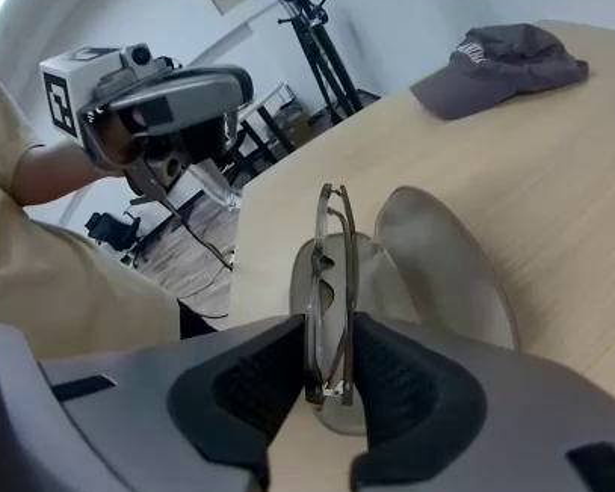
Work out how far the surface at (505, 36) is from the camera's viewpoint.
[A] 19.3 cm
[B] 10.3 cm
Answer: A
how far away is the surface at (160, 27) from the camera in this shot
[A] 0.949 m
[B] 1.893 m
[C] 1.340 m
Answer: B
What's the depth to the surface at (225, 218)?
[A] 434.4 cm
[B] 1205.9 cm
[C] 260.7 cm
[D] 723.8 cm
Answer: C
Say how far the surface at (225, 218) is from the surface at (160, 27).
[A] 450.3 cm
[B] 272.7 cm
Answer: B
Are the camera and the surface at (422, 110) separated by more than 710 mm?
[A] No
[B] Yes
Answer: A
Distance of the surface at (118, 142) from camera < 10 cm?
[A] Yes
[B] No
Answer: B
